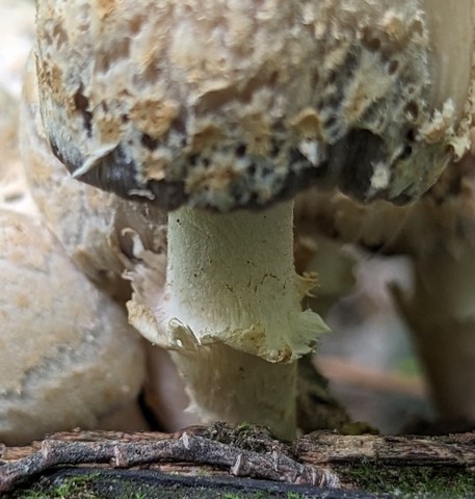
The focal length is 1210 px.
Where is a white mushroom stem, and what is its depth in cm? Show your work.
Position in the image: (235, 315)
Endpoints: (220, 213), (252, 421)
Size in the image = √((252 − 220)² + (421 − 213)²) = 210 px
Real size ≈ 3.7 cm
Distance = focal length × real size / size in the image = 1210 × 3.7 / 210 = 21.3 cm
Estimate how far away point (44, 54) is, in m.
0.19
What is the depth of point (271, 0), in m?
0.17
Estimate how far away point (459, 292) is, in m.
0.27
